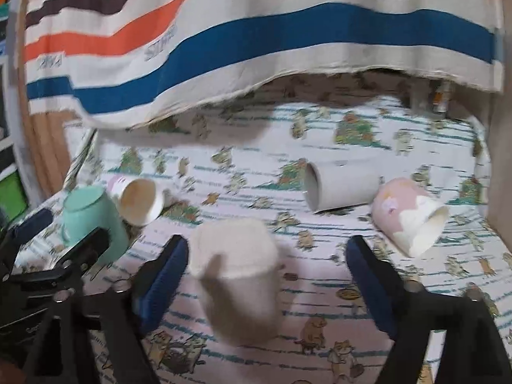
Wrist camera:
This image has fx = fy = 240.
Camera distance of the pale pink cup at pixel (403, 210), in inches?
Roughly 10.2 in.

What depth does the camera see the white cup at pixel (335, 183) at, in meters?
I'd say 0.336 m.

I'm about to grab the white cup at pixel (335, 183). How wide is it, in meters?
I'd put it at 0.073 m.

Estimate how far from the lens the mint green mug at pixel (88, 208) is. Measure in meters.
The depth is 0.231 m.

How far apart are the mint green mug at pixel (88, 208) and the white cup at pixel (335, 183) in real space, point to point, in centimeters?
~33.8 cm

